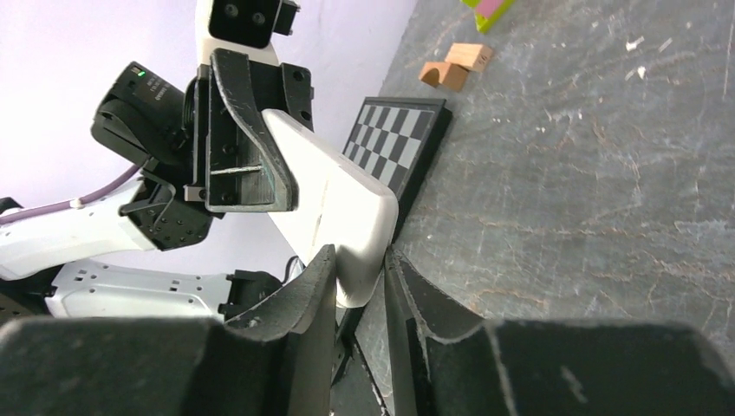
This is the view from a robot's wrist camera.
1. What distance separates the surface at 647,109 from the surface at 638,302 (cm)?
Just about 11.4cm.
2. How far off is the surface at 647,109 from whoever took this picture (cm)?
The depth is 22.0cm.
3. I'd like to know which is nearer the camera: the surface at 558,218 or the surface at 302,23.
The surface at 558,218, I think.
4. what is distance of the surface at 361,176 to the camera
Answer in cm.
It's 14.8cm away.
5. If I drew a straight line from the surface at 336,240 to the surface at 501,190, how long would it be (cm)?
Close to 20.6cm.
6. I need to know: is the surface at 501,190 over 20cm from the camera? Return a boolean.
True
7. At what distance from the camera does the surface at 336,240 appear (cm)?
Depth: 15.1cm.
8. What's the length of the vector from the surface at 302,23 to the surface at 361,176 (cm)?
Roughly 66.5cm.
